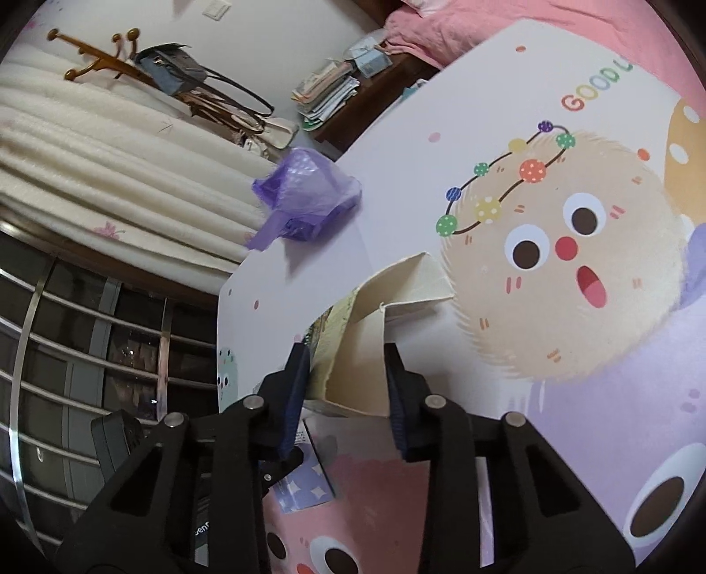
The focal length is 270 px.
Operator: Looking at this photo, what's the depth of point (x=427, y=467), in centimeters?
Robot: That's 13.4 cm.
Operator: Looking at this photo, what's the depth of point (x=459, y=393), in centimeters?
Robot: That's 13.8 cm.
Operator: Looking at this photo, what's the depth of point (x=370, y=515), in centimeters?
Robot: That's 14.4 cm.
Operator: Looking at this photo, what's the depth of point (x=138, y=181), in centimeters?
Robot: That's 48.8 cm.
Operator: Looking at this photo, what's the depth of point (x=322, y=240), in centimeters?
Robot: That's 28.8 cm.
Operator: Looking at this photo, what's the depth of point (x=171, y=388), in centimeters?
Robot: That's 55.8 cm.
